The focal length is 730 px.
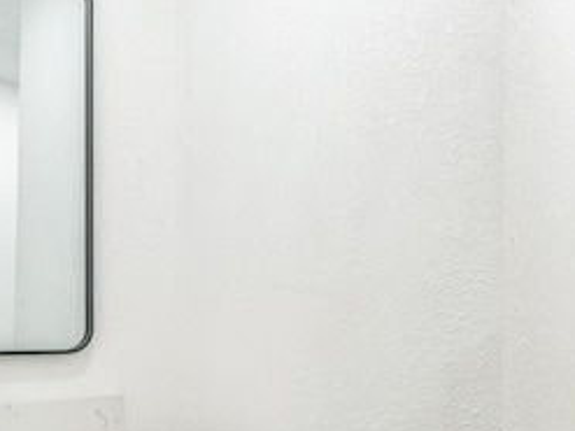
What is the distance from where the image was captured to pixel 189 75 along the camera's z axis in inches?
78.7

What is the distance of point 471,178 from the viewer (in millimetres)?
1357

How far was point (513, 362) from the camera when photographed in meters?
1.30

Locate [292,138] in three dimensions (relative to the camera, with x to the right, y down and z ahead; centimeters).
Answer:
(2, -17, 170)

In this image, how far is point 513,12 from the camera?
139cm

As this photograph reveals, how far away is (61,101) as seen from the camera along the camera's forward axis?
5.89ft

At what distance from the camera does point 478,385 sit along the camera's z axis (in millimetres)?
1287

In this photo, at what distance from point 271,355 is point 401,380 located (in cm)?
37

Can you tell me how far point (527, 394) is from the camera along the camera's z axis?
1331 mm

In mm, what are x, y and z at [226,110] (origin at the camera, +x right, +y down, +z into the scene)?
(-138, -246, 1871)

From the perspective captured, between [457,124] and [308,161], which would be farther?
[308,161]

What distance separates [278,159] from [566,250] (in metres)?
0.68

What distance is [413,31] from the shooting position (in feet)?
4.93

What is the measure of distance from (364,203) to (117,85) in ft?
2.47

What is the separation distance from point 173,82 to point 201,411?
2.84 feet

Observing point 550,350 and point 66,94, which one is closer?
point 550,350

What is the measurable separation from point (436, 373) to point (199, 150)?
2.95ft

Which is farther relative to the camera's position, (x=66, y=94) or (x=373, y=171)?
(x=66, y=94)

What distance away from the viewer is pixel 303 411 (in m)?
1.57

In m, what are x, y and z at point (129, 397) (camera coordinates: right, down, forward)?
(-0.39, 0.45, 1.82)

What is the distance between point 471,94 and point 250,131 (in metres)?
0.60
